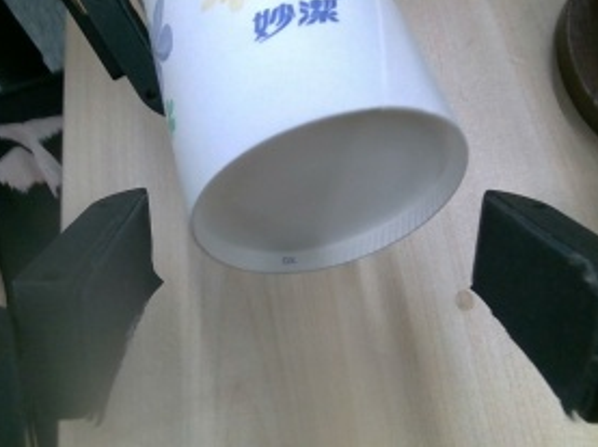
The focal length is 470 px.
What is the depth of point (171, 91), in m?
0.089
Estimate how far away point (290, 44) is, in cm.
7.4
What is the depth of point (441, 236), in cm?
16.3
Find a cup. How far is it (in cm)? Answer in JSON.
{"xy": [318, 139], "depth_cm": 7.4}
